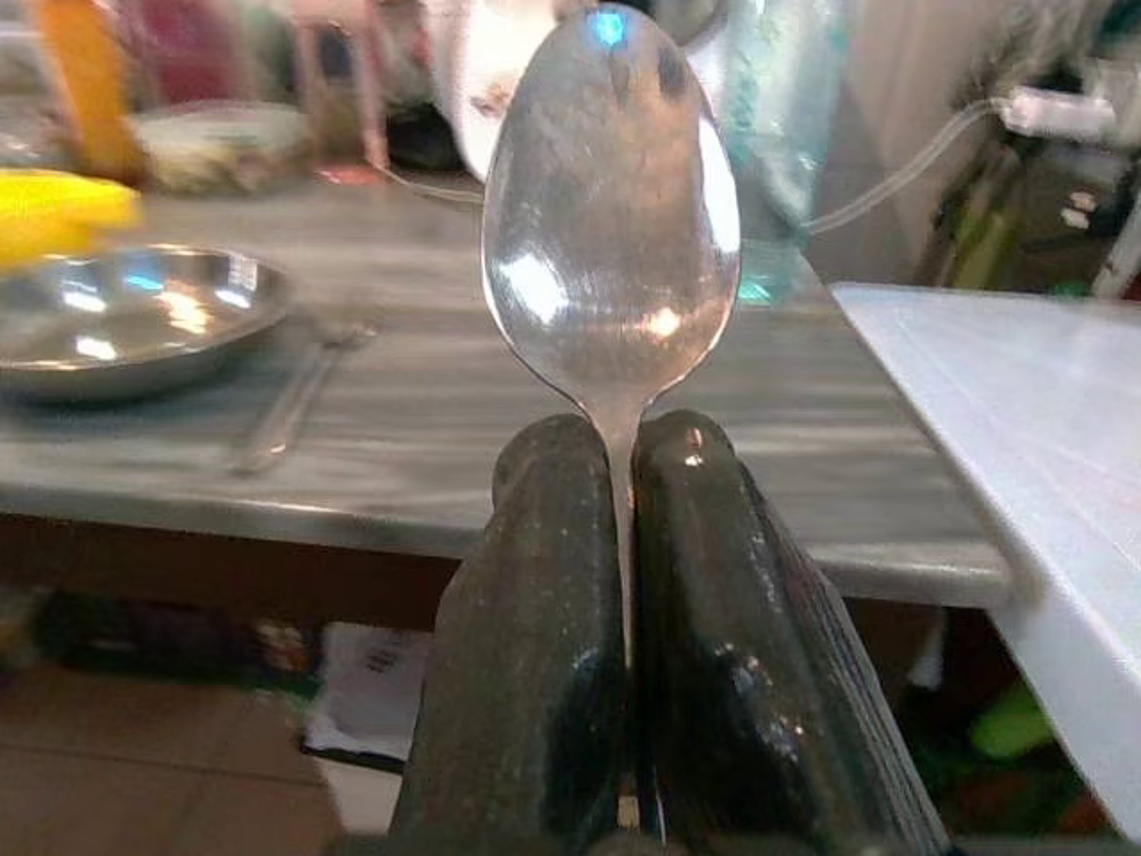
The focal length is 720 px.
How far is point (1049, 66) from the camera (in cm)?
59.5
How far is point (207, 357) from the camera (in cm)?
31.6
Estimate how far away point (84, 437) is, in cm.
28.3
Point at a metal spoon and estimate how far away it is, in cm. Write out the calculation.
Position in the image: (614, 214)
Opposite edges: (501, 337), (721, 337)
Apparent size = 721 - 501 = 220 px
Physical size ≈ 3.5 cm
Distance = focal length · physical size / apparent size = 720 · 3.5 / 220 = 11.5 cm
